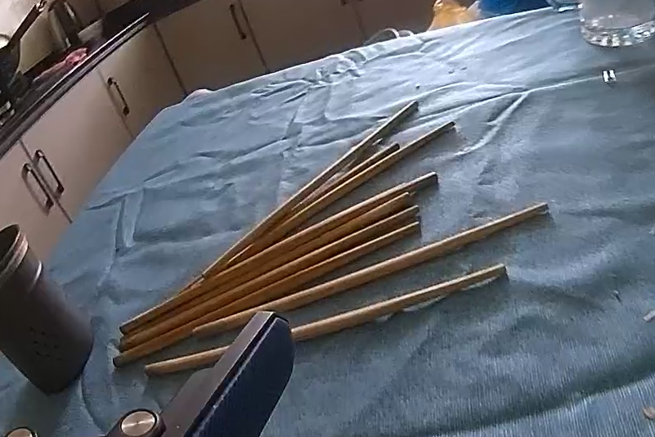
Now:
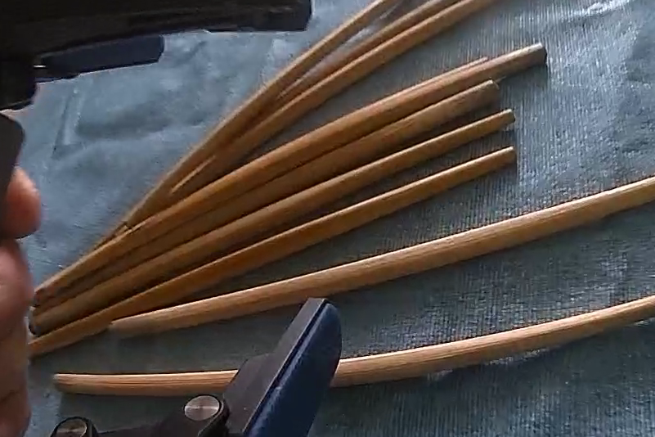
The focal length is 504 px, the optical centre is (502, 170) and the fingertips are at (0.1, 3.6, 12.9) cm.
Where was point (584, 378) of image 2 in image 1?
[451, 310]
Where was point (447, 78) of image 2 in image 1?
[383, 194]
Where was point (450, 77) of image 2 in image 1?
[384, 193]
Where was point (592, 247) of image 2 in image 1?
[456, 259]
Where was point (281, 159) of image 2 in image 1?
[290, 242]
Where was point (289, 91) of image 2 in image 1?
[295, 208]
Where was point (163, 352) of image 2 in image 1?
[225, 338]
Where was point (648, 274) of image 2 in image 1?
[482, 266]
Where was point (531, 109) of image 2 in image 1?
[429, 204]
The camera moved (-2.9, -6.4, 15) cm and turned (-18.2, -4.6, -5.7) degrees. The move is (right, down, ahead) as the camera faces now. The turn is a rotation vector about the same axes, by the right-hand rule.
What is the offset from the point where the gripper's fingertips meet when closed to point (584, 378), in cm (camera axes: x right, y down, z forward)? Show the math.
Same point in image 1: (451, 310)
Lens distortion: large, but it has little effect on this depth
Without the rotation = (451, 310) rotated by (18.2, 4.6, 5.7) degrees = (488, 143)
Parallax in y = 143 - 378 = -235 px
Pixels from centre = 143 - 170 = -27 px
Depth = (focal length * move down - pixels from centre * move ahead) / parallax = (504 * (-6.4) - (-27) * 15) / (-235) = (-3225.6 - (-405)) / (-235) = -2820.6 / (-235) = 12.0 cm
Right of the camera ~ 2.1 cm
Down from the camera ~ 5.3 cm
From the fingertips = (right, down, depth) - fingertips = (2.1, 5.3, 12.0) - (0.1, 3.6, 12.9) = (2.0, 1.7, -0.9) cm
Would the fingertips close on that exact spot? maybe
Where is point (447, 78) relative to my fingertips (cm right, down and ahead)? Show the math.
Same point in image 1: (383, 194)
Lens distortion: small
Without the rotation = (383, 194) rotated by (18.2, 4.6, 5.7) degrees = (428, 21)
Parallax in y = 21 - 78 = -57 px
Pixels from centre = 21 - 170 = -149 px
Depth = (focal length * move down - pixels from centre * move ahead) / parallax = (504 * (-6.4) - (-149) * 15) / (-57) = (-3225.6 - (-2235)) / (-57) = -990.6 / (-57) = 17.4 cm
Right of the camera = (x - centre x) * depth / focal length = (447 - 502) * 17.4 / 504 = -1.9 cm
Down from the camera = (y - centre y) * depth / focal length = (78 - 170) * 17.4 / 504 = -3.2 cm
From the fingertips = (right, down, depth) - fingertips = (-1.9, -3.2, 17.4) - (0.1, 3.6, 12.9) = (-2.0, -6.8, 4.5) cm
Would the fingertips close on that exact spot? no
